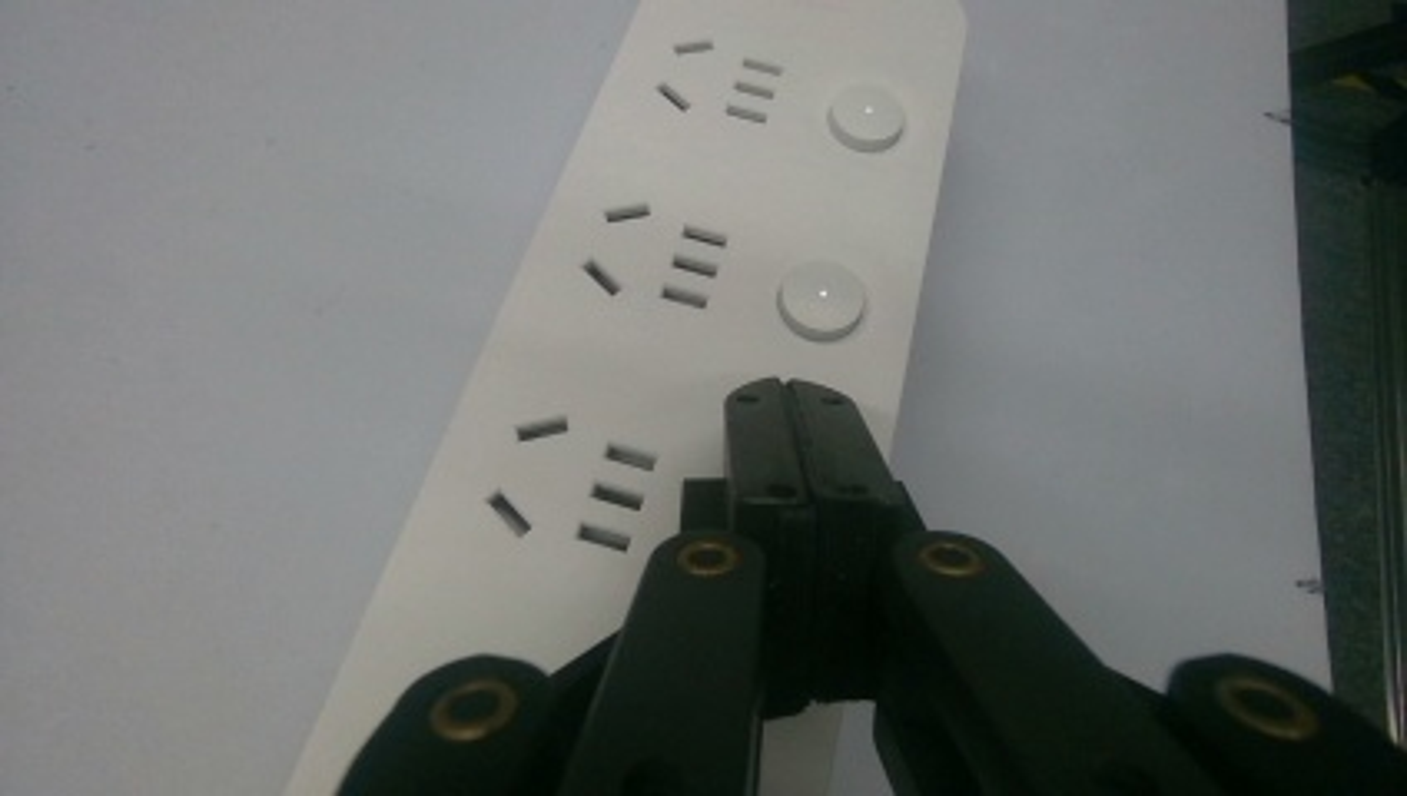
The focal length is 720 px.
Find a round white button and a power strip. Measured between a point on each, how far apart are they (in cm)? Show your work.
Round white button: pixel (824, 290), depth ≈ 12.0 cm
Power strip: pixel (721, 273), depth ≈ 12.3 cm
Difference across the image ≈ 1.7 cm
Depth difference = 12.3 - 12.0 = 0.3 cm
Distance = √(difference across the image² + depth difference²) = √(1.7² + 0.3²) = 1.7 cm
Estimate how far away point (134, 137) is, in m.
0.162
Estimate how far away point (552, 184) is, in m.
0.165
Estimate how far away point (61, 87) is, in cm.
16.6
